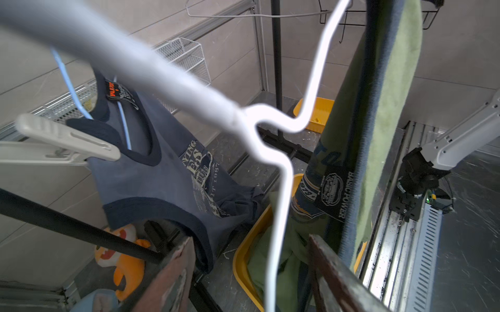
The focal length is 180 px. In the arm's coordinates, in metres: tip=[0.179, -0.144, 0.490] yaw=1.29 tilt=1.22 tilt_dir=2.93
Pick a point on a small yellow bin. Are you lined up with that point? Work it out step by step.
Small yellow bin: pixel (242, 256)
Going straight down, the gripper lands at: (285, 306)
Gap right in the image ≈ -0.100 m
Gap up in the image ≈ 0.098 m
Image right, in the arm's axes = (cos(yaw), sin(yaw)) = (cos(1.29), sin(1.29)) = (0.277, 0.961)
Image up, in the arm's axes = (-sin(yaw), cos(yaw)) = (-0.961, 0.277)
Move = gap right × image right + gap up × image up = -0.100 × (0.277, 0.961) + 0.098 × (-0.961, 0.277) = (-0.122, -0.069) m
New position = tip + move = (0.179, -0.144) + (-0.122, -0.069) = (0.057, -0.213) m
Distance to move = √((-0.122)² + (-0.069)²) = 0.140 m
Lined up (within 0.02 m)? 0.140 ≥ 0.02, so no
